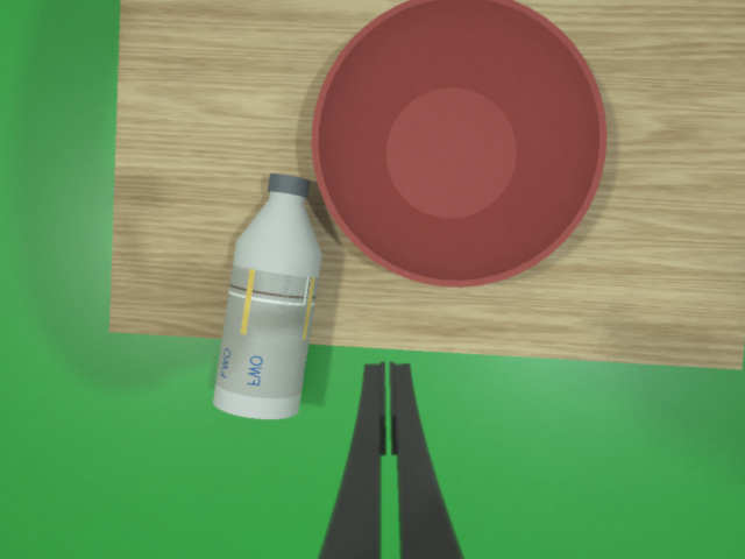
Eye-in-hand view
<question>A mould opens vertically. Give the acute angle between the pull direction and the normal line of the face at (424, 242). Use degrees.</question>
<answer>47 deg.</answer>
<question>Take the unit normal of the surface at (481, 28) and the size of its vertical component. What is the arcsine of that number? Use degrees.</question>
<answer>39 deg.</answer>
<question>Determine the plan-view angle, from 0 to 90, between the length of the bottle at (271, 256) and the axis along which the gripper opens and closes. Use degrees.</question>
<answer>80 deg.</answer>
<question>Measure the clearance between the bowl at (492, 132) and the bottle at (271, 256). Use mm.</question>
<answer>16 mm.</answer>
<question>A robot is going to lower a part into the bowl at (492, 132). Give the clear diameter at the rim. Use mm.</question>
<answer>194 mm.</answer>
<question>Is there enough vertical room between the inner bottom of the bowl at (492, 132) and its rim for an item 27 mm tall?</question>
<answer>Yes.</answer>
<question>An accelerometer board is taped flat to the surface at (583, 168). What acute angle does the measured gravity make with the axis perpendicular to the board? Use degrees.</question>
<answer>56 deg.</answer>
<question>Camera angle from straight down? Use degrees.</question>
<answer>3 deg.</answer>
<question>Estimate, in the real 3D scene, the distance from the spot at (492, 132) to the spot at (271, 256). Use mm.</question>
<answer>197 mm.</answer>
